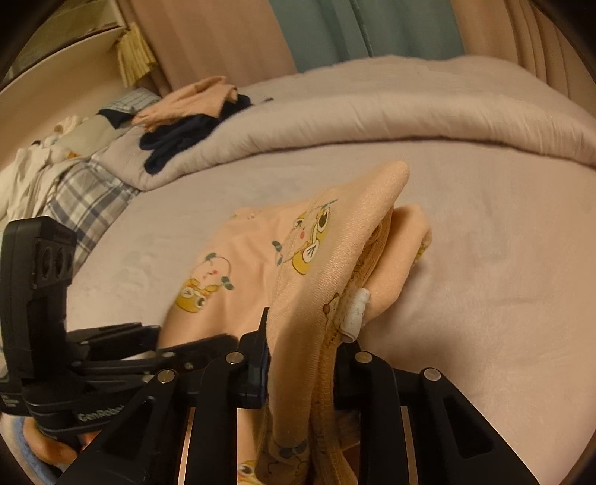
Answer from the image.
i need the depth for the small white tag @ [355, 309]
In cm, please. Number only.
9.4
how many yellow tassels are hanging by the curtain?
There's one yellow tassel hanging there.
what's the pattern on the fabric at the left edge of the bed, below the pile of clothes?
It has a plaid pattern of dark and light checks.
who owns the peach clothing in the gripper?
can't tell from the photo
Camera-wise, the garment @ [260, 254] or point [372, 107], which is closer?
garment @ [260, 254]
